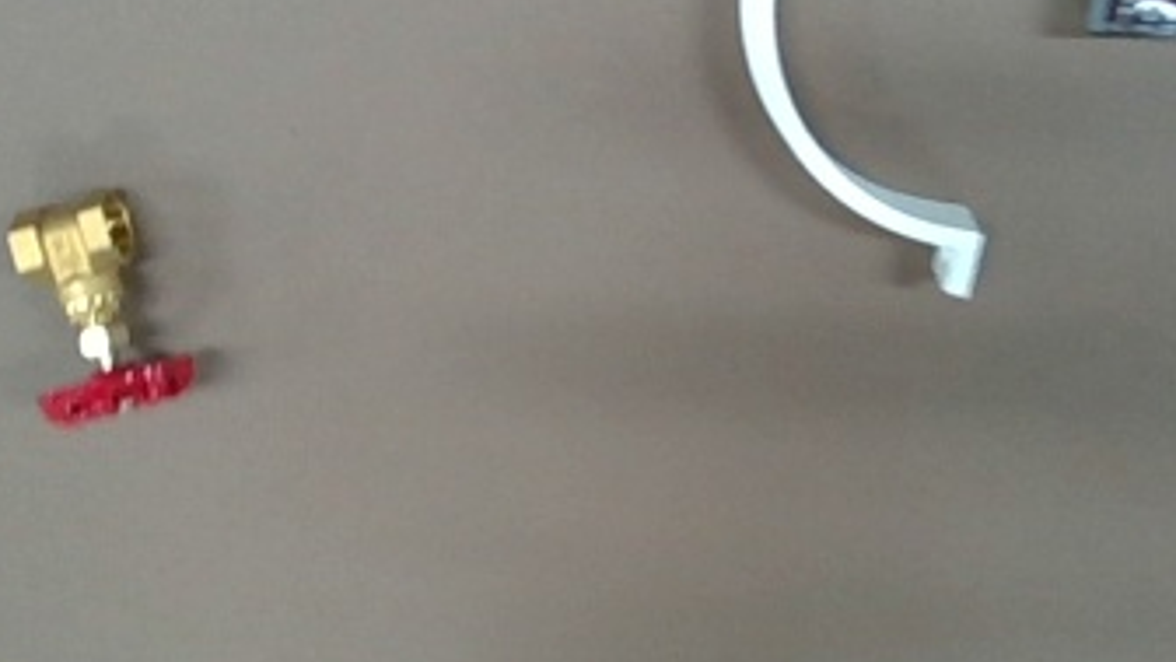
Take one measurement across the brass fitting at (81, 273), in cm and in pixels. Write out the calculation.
Actual size ≈ 5.7 cm
Edges: (64, 205), (105, 368)
Size in pixels = √((105 - 64)² + (368 - 205)²) = 168 px
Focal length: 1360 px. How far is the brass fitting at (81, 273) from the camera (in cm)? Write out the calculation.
Depth = focal length · actual size / size in pixels = 1360 · 5.7 / 168 = 46.1 cm
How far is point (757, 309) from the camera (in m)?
0.49
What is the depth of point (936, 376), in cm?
49.6
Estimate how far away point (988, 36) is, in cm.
46.3
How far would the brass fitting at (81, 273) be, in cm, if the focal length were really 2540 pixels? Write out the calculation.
Depth = focal length · actual size / size in pixels = 2540 · 5.7 / 168 = 86.2 cm
